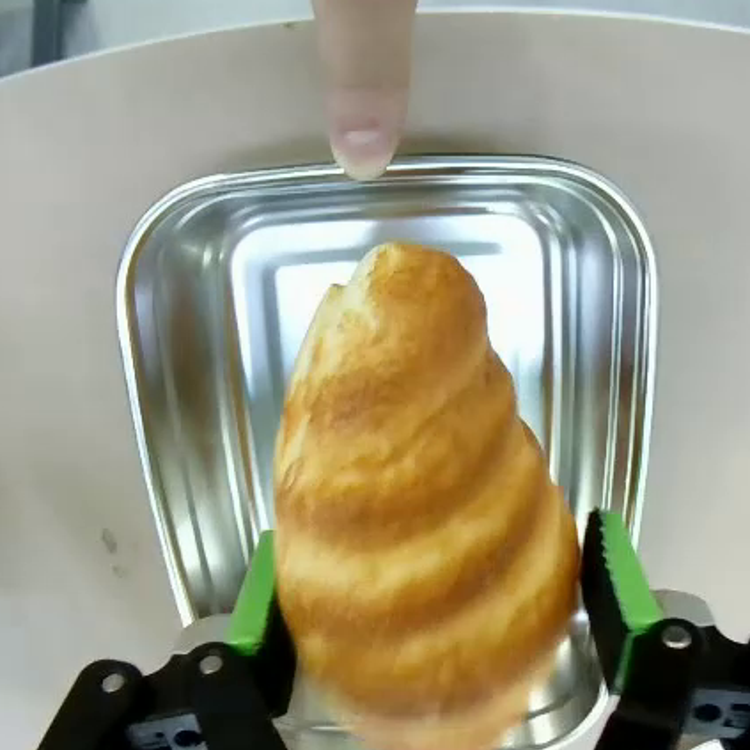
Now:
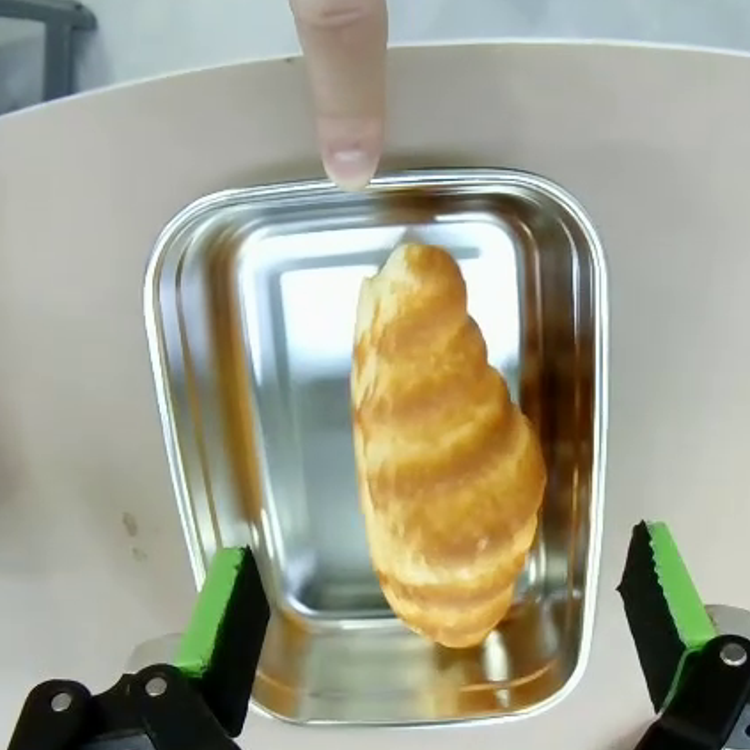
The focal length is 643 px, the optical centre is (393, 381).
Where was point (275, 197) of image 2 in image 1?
[272, 184]
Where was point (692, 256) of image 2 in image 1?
[733, 257]
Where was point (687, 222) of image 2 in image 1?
[729, 220]
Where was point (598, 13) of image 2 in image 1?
out of view
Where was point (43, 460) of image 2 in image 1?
[15, 469]
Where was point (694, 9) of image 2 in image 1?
out of view
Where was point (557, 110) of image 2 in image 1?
[593, 91]
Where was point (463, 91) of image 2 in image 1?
[488, 65]
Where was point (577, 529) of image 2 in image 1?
hidden
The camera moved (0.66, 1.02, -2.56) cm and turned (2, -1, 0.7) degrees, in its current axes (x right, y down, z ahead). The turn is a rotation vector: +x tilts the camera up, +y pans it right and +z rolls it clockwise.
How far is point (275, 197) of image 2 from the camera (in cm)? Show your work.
Match in image 1: (272, 184)
Lens distortion: too large to triangulate
Estimated depth ≈ 16.6 cm
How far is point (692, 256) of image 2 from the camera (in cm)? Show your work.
Match in image 1: (733, 257)
Lens distortion: too large to triangulate
Estimated depth ≈ 21.9 cm
